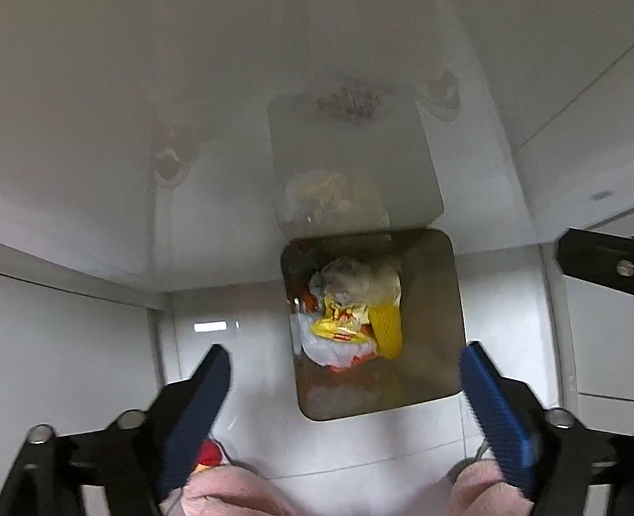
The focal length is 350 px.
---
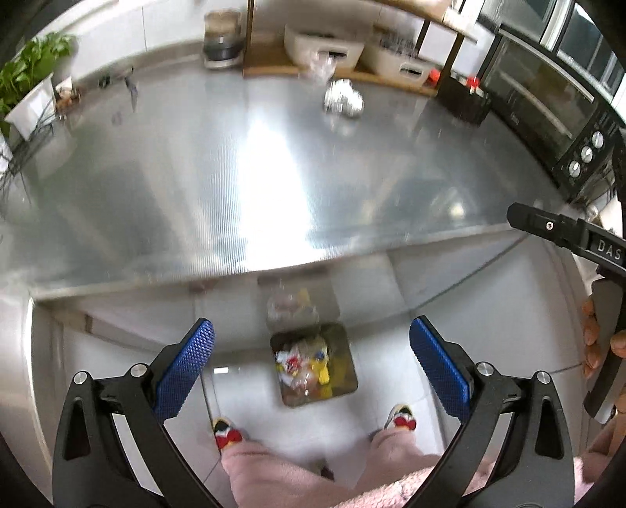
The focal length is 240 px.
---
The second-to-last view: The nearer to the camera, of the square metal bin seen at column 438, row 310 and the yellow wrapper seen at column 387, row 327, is the square metal bin.
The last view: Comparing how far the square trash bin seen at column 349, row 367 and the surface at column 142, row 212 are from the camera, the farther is the square trash bin seen at column 349, row 367.
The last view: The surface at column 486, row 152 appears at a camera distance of 341 mm.
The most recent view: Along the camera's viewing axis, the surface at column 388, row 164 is 251 mm out.
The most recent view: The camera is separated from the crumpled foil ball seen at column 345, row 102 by 282 mm.
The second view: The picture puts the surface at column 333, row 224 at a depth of 198 mm.
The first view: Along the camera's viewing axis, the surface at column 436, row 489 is 655 mm out.
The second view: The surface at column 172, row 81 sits 307 mm from the camera.
